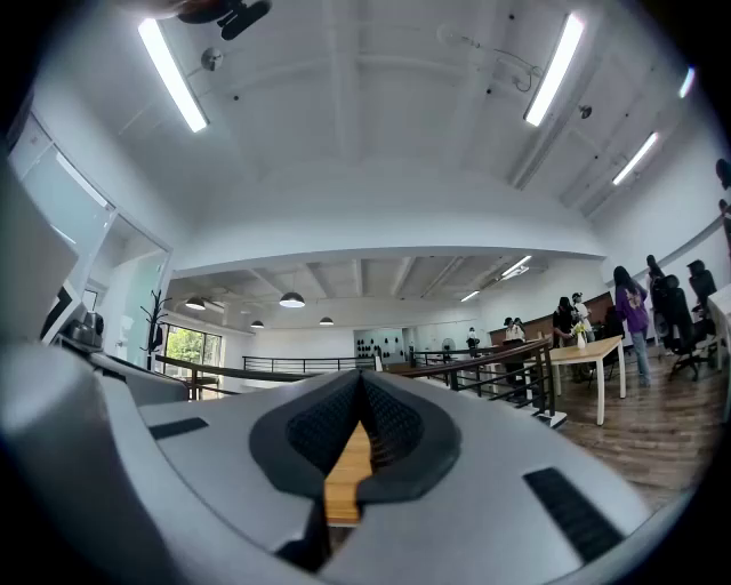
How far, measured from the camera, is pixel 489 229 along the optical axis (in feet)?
6.25

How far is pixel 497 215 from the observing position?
2.01 m

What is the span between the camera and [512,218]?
2.00 meters

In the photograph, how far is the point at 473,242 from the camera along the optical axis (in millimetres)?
1810

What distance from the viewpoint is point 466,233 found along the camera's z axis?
6.114 feet

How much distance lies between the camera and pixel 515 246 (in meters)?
1.81

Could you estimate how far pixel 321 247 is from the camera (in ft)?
5.88
